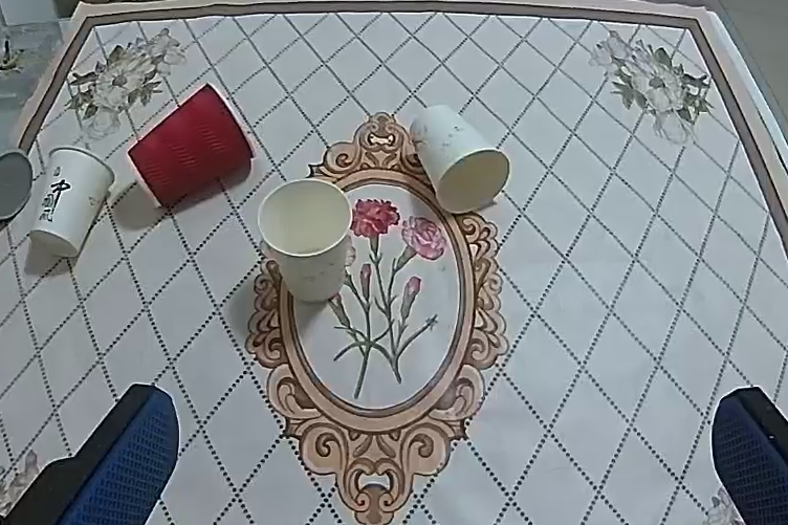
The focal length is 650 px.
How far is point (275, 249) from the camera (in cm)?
48.1
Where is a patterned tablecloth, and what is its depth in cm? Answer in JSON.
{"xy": [607, 333], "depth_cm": 54.7}
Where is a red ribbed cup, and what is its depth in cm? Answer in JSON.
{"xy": [191, 158], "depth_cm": 57.4}
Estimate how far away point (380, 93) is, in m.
0.718
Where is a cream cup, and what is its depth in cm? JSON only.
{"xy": [303, 236], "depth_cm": 49.6}
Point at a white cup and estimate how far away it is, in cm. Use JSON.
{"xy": [459, 158], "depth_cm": 57.0}
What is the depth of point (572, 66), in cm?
76.8
